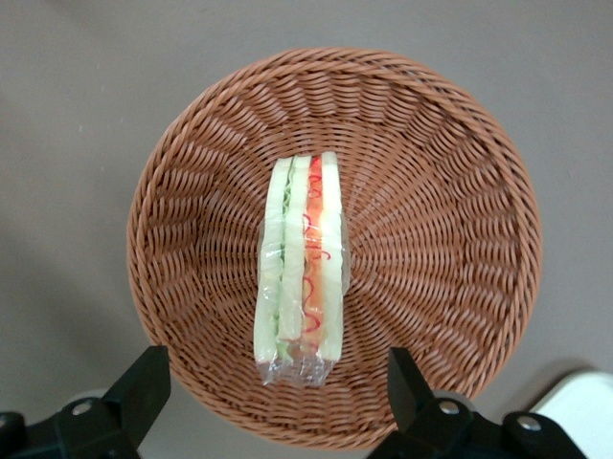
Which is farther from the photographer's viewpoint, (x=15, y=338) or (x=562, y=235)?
(x=15, y=338)

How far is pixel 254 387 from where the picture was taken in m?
0.303

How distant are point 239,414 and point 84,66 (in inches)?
11.98

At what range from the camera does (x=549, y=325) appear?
0.319 meters

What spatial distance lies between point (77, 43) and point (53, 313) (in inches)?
9.15

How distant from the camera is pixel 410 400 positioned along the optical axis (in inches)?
4.51

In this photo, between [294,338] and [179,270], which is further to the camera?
[179,270]

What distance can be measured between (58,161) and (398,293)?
0.305m

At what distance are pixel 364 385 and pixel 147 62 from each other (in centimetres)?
31.9

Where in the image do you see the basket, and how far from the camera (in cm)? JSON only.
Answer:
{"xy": [451, 239], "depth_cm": 29.5}

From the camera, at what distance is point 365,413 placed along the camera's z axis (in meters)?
0.294

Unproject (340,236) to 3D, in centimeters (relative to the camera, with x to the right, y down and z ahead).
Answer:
(1.9, 0.1, 23.0)

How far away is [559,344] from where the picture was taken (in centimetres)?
32.2

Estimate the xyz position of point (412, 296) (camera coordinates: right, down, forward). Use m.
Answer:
(0.084, 0.051, 0.303)

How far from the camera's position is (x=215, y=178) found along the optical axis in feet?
0.977

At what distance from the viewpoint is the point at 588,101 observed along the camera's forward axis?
289mm

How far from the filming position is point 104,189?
0.315m
